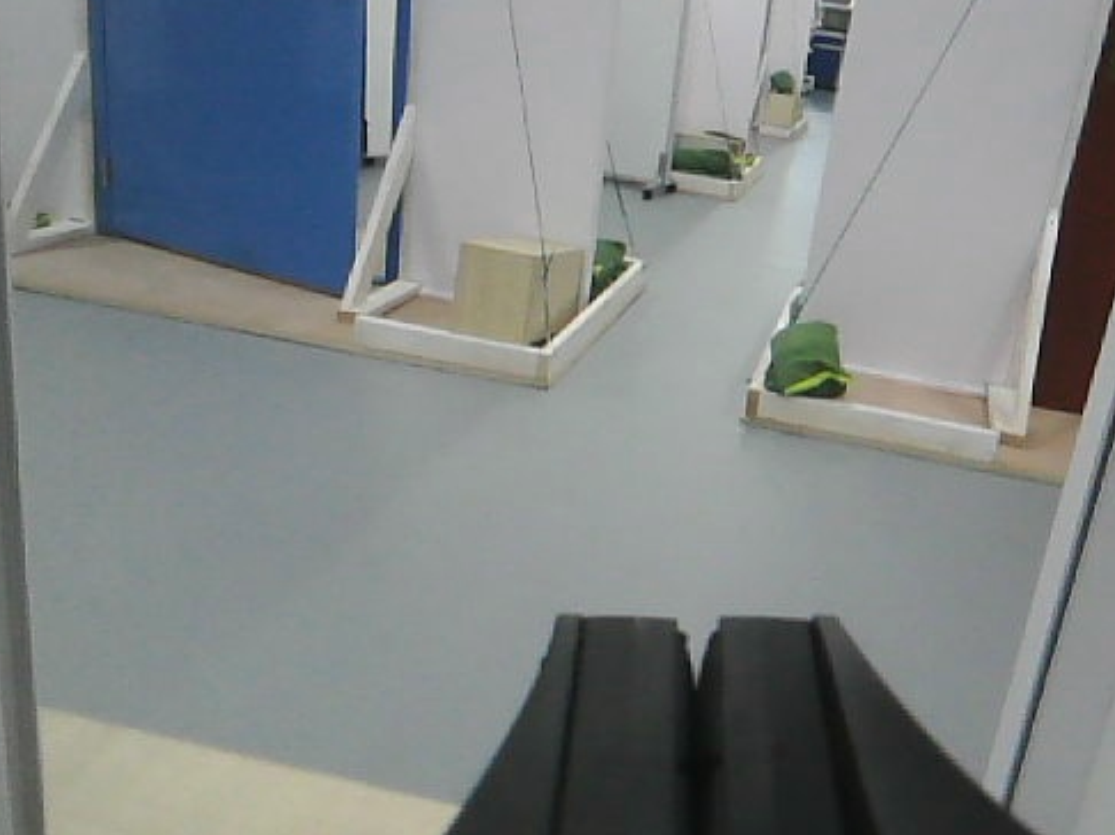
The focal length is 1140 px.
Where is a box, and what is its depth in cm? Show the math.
Pixel: (501, 271)
Edges: (512, 340), (524, 240)
Apparent size = √((524 - 512)² + (340 - 240)²) = 101 px
True size ≈ 25.9 cm
Depth = focal length · true size / apparent size = 1140 · 25.9 / 101 = 292.3 cm
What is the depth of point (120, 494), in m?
2.07
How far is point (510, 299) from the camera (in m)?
2.88
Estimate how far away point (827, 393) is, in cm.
282.8
